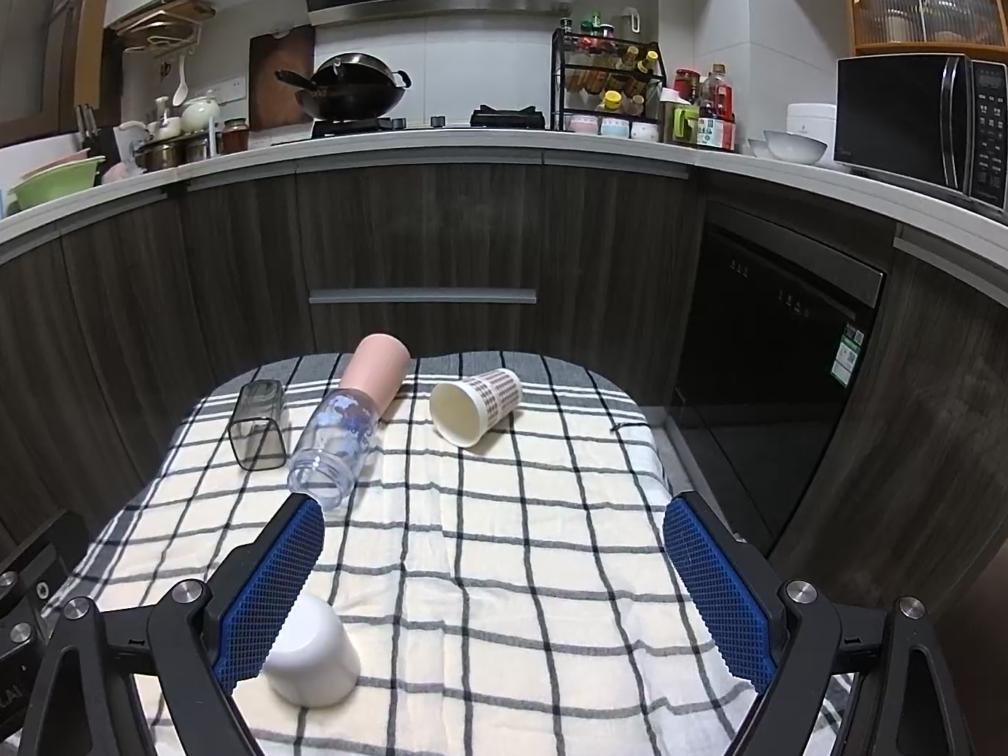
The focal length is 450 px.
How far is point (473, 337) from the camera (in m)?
1.131
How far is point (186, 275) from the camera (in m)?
1.016
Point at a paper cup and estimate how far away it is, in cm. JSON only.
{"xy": [464, 410], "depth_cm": 46.0}
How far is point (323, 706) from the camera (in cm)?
21.4
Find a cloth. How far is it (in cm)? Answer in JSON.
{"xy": [541, 663], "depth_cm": 25.7}
